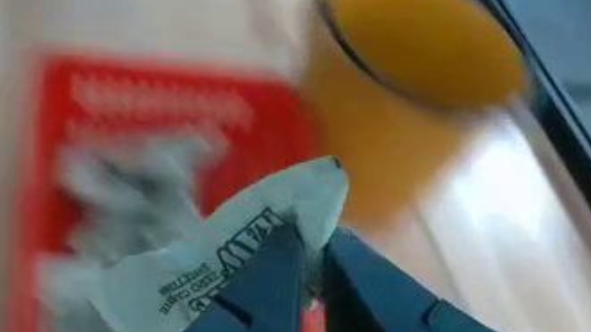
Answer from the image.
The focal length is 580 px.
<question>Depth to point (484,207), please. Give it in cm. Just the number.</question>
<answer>35.3</answer>
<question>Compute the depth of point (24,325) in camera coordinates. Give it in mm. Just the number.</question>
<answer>168</answer>
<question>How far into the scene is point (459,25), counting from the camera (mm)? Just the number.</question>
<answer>305</answer>
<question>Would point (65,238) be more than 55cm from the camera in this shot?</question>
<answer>No.</answer>
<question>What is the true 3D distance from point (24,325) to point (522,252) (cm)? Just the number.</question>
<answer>27.2</answer>
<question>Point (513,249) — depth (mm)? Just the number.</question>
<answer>340</answer>
